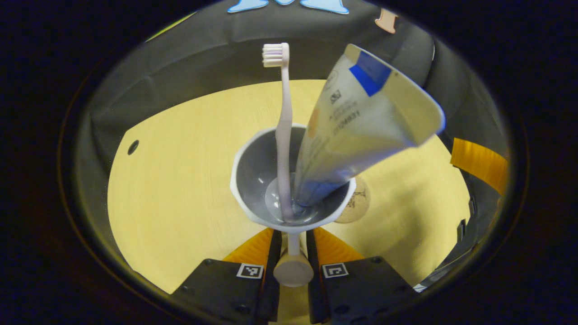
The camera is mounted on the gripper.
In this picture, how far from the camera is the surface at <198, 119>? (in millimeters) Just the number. 282
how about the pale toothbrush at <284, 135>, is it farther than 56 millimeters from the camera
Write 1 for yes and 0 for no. 1
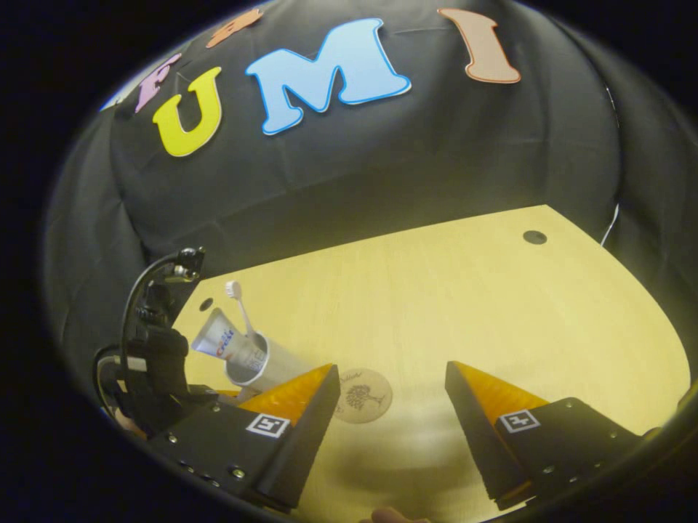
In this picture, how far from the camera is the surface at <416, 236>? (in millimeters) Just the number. 531
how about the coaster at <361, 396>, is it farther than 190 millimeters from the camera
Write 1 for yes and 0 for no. 1
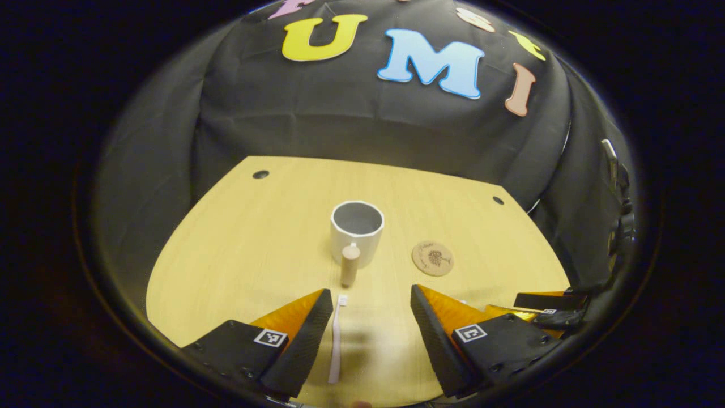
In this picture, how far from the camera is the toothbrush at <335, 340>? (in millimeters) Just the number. 190
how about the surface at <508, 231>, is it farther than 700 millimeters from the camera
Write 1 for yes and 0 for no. 0
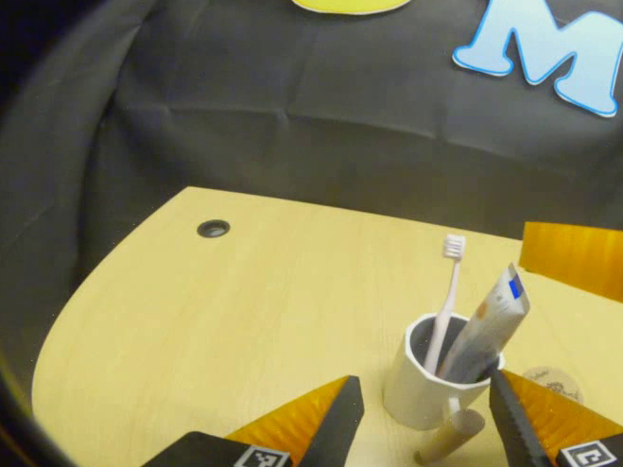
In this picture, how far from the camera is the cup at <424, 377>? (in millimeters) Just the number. 177
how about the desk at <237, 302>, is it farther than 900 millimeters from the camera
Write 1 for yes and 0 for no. 0
